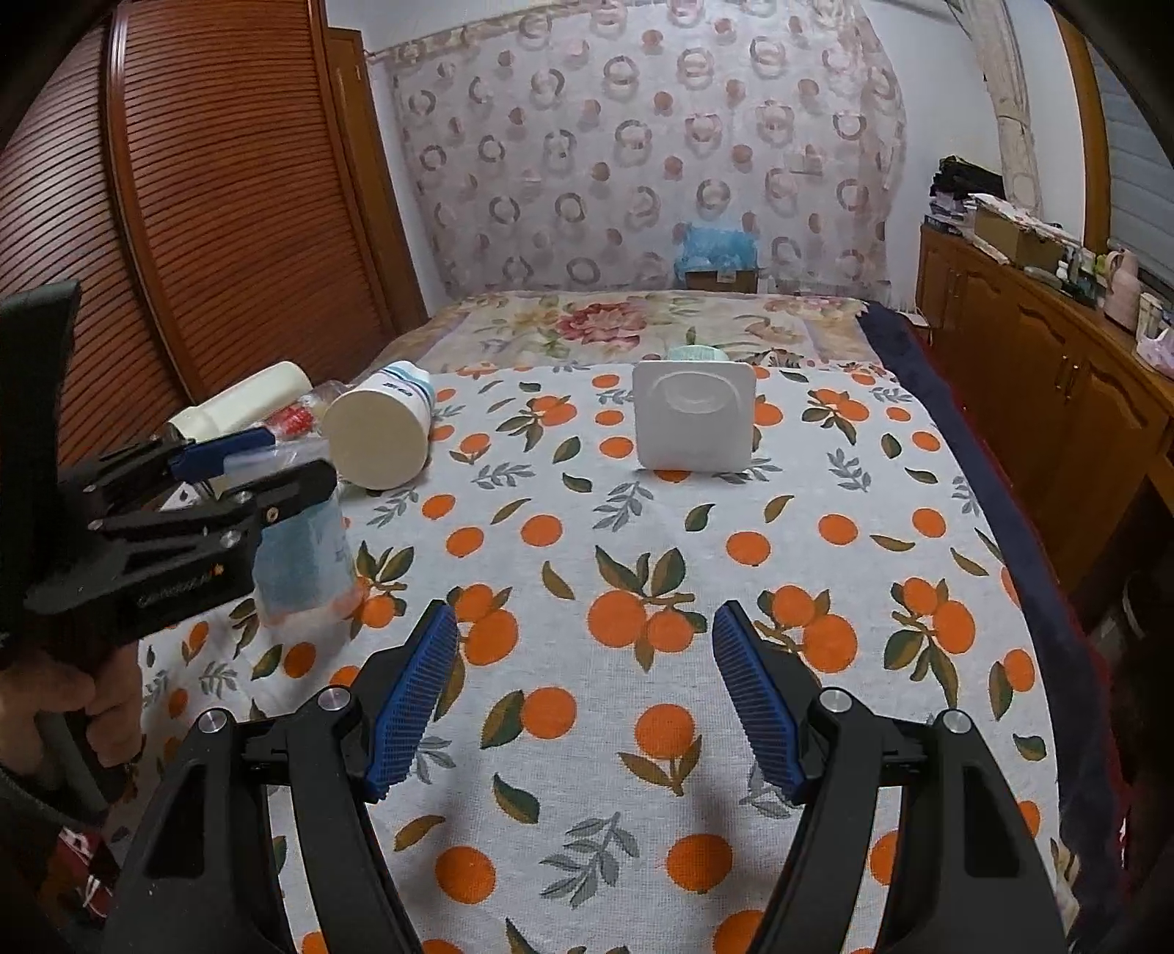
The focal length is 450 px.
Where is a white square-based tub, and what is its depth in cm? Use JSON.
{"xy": [694, 421], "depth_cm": 22.9}
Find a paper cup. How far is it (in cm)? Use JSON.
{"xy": [378, 434], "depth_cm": 25.3}
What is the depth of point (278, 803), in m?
0.124
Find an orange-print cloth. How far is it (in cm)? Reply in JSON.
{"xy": [660, 585], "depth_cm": 19.1}
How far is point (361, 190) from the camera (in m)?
1.016
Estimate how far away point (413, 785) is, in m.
0.135
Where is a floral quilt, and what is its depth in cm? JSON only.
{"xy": [624, 323], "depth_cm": 114.1}
